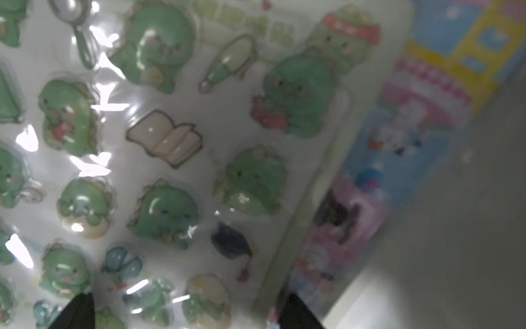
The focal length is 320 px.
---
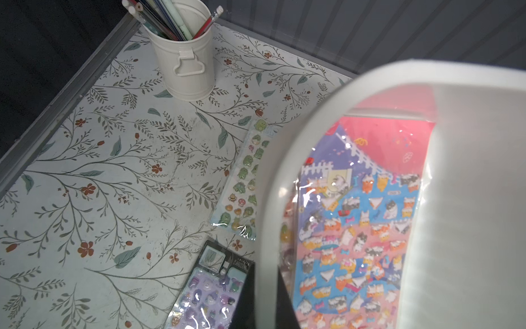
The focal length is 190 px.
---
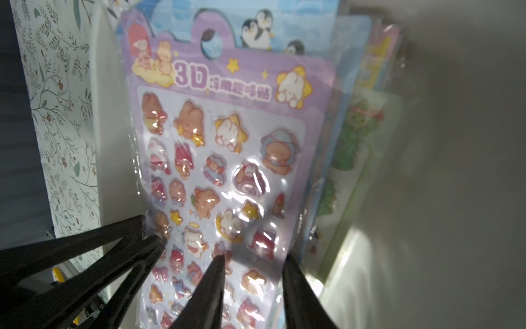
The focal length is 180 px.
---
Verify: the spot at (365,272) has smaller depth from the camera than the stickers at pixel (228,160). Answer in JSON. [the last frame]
{"estimate": false}
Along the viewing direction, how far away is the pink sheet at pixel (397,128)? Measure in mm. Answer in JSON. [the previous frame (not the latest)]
{"estimate_mm": 111}
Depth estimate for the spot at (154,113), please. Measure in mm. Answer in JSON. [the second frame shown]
{"estimate_mm": 327}
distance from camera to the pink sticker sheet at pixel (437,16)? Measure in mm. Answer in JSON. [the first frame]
{"estimate_mm": 74}
